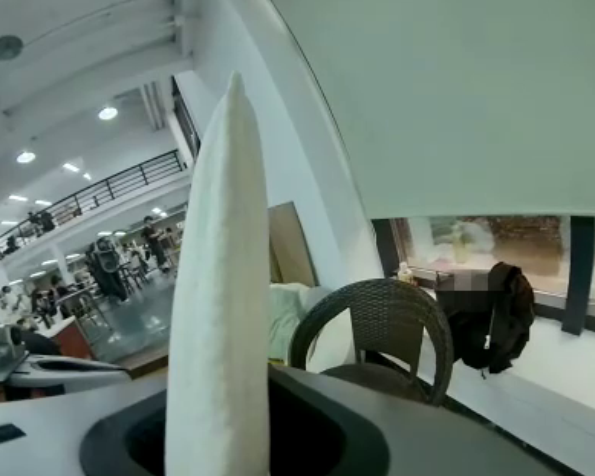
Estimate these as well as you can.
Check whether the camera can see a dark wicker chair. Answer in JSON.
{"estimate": true}
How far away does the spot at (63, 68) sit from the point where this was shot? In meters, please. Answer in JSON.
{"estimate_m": 1.087}
